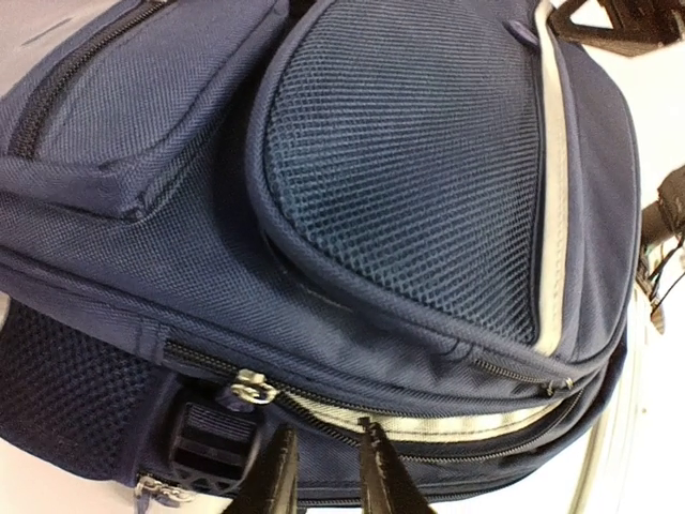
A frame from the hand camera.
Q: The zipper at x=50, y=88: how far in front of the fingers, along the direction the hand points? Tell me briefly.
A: Looking down the gripper's axis, the fingertips are behind the zipper at x=50, y=88 by 2.5cm.
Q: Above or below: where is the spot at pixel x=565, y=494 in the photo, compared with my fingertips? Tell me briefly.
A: The spot at pixel x=565, y=494 appears below the fingertips in the photo.
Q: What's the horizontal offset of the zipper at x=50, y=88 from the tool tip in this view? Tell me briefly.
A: Measured left/right from the fingertips, the zipper at x=50, y=88 sits 8.0cm to the left.
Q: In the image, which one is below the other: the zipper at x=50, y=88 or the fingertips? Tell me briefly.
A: In the image, the fingertips are below the zipper at x=50, y=88.
